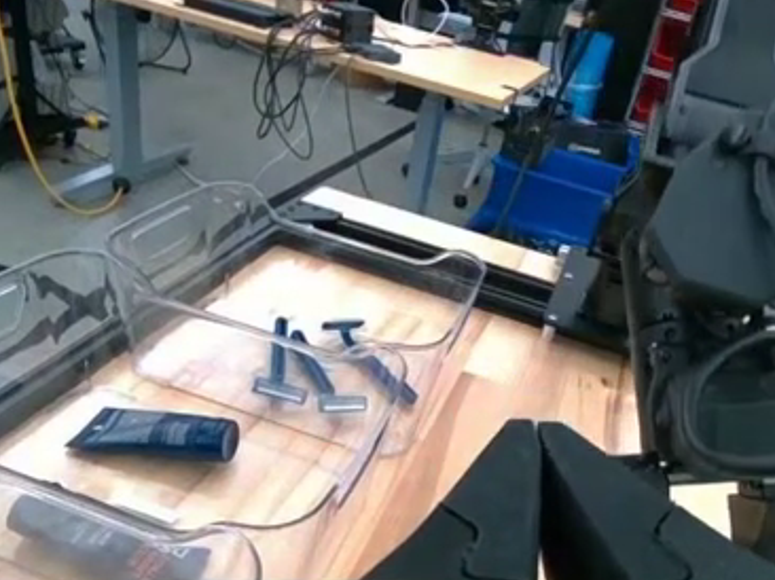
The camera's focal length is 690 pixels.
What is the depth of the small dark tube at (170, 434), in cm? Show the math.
True size ≈ 10.5 cm
Edges: (82, 428), (239, 440)
Size in the image = √((239 - 82)² + (440 - 428)²) = 157 px
Distance from the camera = focal length × true size / size in the image = 690 × 10.5 / 157 = 46.1 cm
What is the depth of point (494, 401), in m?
0.588
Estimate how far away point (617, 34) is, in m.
4.063
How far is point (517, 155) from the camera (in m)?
2.449
